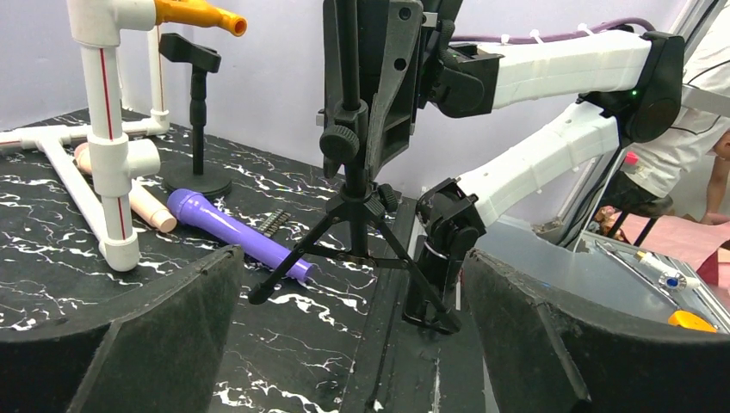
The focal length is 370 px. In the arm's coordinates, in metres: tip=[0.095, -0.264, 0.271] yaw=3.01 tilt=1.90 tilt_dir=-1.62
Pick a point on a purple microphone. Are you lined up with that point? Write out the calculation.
Purple microphone: pixel (194, 211)
Where the gripper would land if it went straight down: below the image
Gap right in the image: about -0.184 m
Gap up in the image: about 0.325 m
Image right, in the arm's axes = (cos(yaw), sin(yaw)) = (cos(3.01), sin(3.01)) = (-0.991, 0.131)
Image up, in the arm's axes = (-sin(yaw), cos(yaw)) = (-0.131, -0.991)
Move = gap right * image right + gap up * image up = -0.184 * (-0.991, 0.131) + 0.325 * (-0.131, -0.991) = (0.140, -0.346) m
New position = tip + move = (0.095, -0.264) + (0.140, -0.346) = (0.235, -0.610) m
Distance to move = sqrt(0.140^2 + (-0.346)^2) = 0.373 m
Lined up (within 0.02 m)? 0.373 >= 0.02, so no
